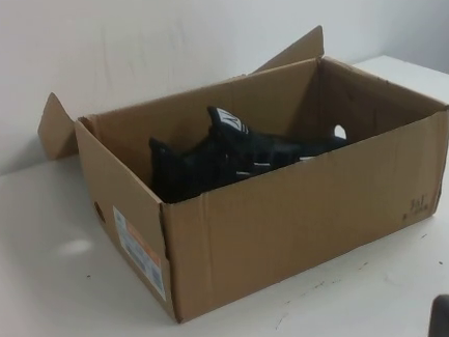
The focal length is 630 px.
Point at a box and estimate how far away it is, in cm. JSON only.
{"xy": [205, 251], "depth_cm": 53.3}
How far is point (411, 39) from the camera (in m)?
1.173
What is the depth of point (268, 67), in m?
0.888
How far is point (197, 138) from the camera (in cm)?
72.9
